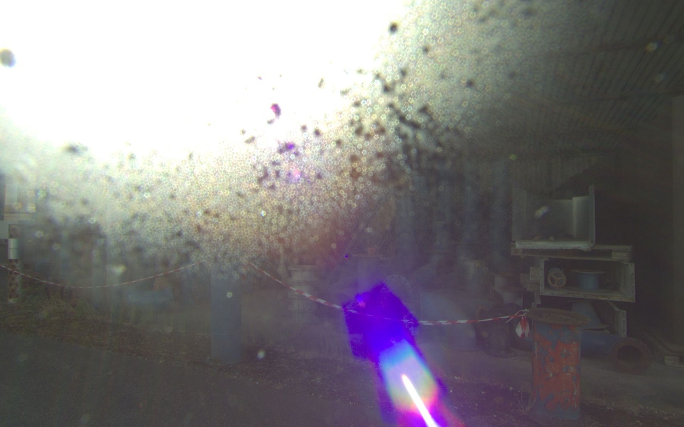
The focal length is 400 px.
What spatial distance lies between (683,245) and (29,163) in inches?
514

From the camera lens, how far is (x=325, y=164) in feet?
66.4

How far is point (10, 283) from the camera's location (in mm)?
7925

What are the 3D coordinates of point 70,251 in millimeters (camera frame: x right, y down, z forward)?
(-5434, 724, 7810)

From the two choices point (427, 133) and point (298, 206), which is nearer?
point (427, 133)

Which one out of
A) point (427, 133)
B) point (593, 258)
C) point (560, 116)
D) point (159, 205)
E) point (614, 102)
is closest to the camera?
point (593, 258)

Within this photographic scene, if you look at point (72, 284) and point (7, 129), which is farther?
point (7, 129)

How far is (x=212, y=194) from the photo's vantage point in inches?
623

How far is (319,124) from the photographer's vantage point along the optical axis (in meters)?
14.2

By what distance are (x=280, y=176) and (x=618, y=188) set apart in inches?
558

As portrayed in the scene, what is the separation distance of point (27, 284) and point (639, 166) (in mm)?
9599

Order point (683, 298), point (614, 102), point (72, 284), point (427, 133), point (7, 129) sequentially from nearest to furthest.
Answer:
point (683, 298)
point (72, 284)
point (614, 102)
point (427, 133)
point (7, 129)

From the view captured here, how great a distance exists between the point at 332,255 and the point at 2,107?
12.8 metres

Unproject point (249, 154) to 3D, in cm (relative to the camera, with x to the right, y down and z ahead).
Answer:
(-432, -265, 1864)

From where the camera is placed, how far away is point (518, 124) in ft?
44.2

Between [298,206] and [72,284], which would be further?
[298,206]

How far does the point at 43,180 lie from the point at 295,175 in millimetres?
11854

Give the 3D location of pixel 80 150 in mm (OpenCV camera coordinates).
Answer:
(-12939, -2978, 19306)

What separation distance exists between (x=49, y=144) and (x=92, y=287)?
16.1 metres

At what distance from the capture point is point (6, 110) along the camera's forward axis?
14048 millimetres

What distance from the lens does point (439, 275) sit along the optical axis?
6467 millimetres

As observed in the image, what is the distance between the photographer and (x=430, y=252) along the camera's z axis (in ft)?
23.7

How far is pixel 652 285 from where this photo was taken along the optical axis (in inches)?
211
